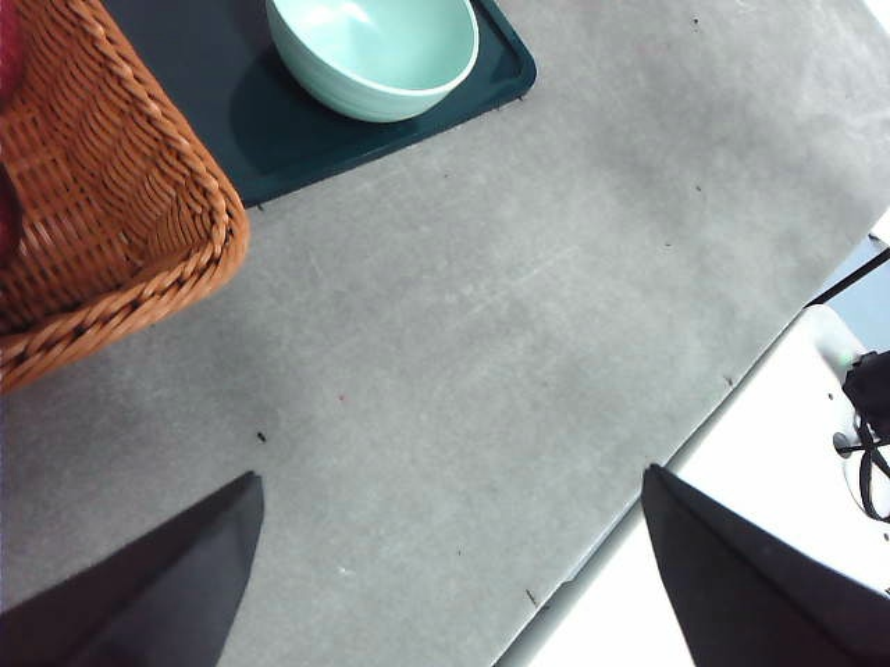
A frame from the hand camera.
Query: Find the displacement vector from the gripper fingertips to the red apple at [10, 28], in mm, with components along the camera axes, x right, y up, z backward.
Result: (-176, 150, -124)
